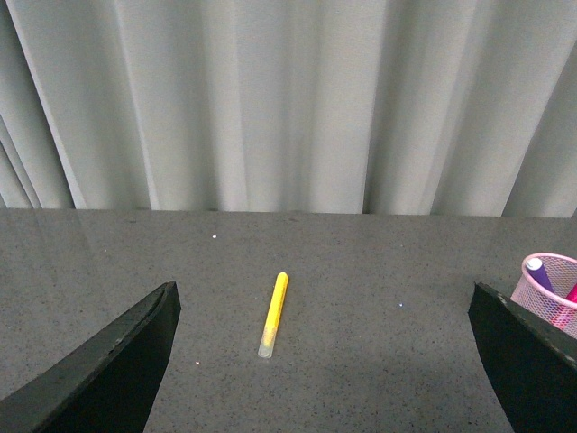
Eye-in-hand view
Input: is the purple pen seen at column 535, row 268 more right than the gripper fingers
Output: Yes
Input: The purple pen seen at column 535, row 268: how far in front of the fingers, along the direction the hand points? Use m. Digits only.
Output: 0.245
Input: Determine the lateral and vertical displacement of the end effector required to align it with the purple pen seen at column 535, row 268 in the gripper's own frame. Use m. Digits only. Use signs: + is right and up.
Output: (0.271, -0.178)
